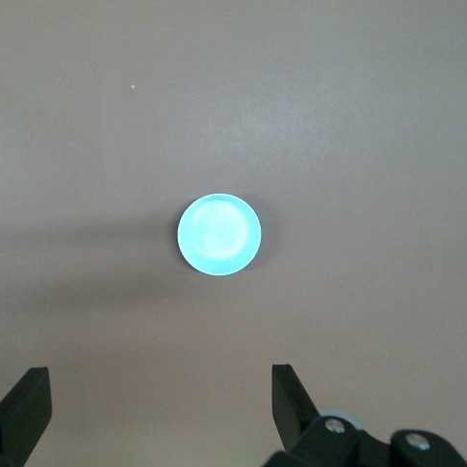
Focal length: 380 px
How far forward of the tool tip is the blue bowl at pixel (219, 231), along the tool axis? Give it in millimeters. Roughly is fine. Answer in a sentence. Along where the gripper points, the separation between its tips and the blue bowl at pixel (219, 231) is 425 millimeters.
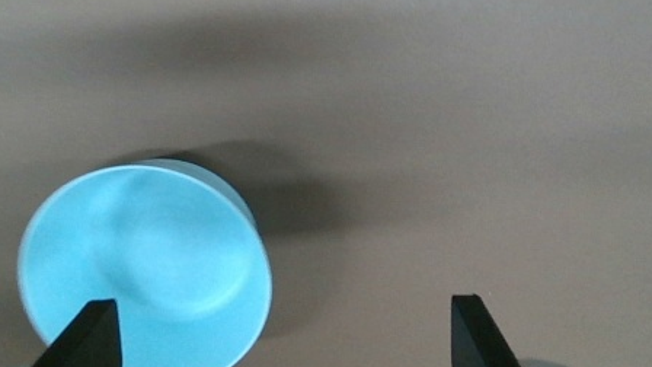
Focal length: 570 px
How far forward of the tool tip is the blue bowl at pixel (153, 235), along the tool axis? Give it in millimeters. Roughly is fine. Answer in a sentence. Along where the gripper points, the separation between its tips and the blue bowl at pixel (153, 235) is 146 millimeters.
